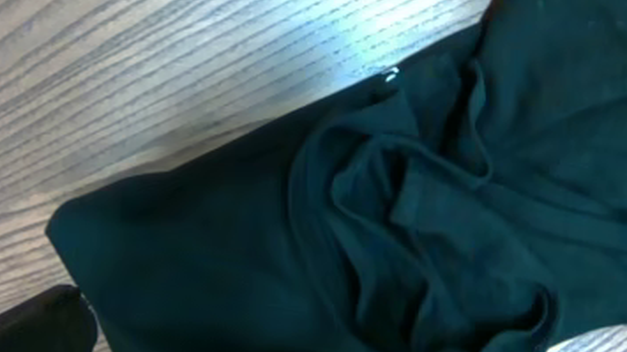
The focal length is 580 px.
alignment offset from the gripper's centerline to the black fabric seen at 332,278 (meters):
0.014 to the left / 0.111 down
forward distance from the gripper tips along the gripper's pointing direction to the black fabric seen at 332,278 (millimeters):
133
